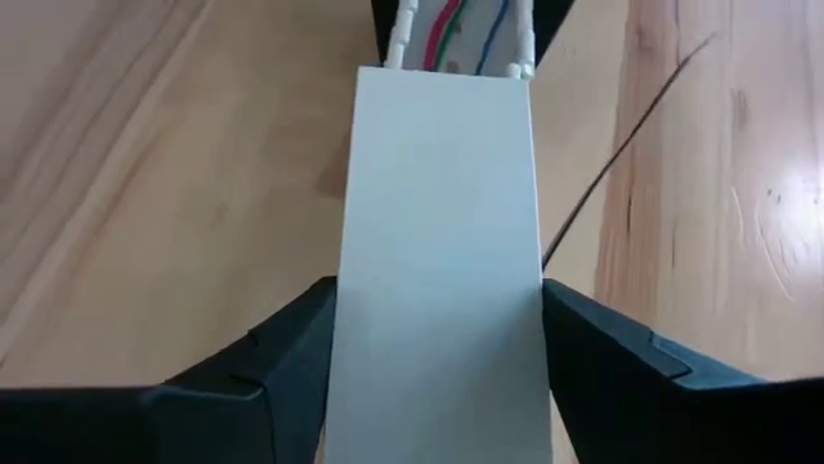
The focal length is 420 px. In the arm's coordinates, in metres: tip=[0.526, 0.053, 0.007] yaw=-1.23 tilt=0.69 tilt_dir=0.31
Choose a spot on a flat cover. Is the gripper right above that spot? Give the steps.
Flat cover: at (438, 245)
Where the gripper would land: (451, 299)
Gap right in the image ≈ -0.006 m
Gap up in the image ≈ 0.008 m
Image right, in the arm's axes = (cos(yaw), sin(yaw)) = (cos(-1.23), sin(-1.23)) = (0.334, -0.942)
Image up, in the arm's axes = (-sin(yaw), cos(yaw)) = (0.942, 0.334)
Move = gap right × image right + gap up × image up = -0.006 × (0.334, -0.942) + 0.008 × (0.942, 0.334) = (0.006, 0.008) m
Target = tip + move = (0.526, 0.053) + (0.006, 0.008) = (0.532, 0.061) m
Distance to move = √(0.006² + 0.008²) = 0.010 m
Lined up (within 0.02 m)? 0.010 < 0.02, so yes
